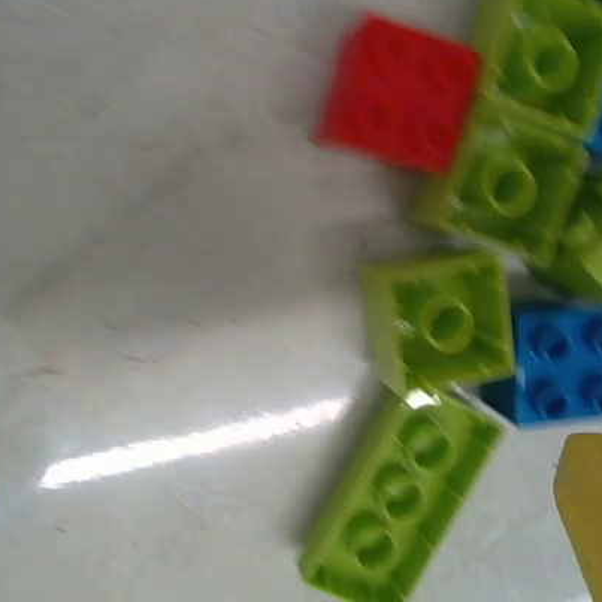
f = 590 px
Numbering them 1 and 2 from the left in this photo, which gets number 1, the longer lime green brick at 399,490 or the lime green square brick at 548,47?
the longer lime green brick
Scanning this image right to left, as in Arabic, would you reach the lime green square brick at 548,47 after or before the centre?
before
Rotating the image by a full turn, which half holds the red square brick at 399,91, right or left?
right
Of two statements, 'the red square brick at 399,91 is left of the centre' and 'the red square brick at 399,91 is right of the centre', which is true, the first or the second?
the second
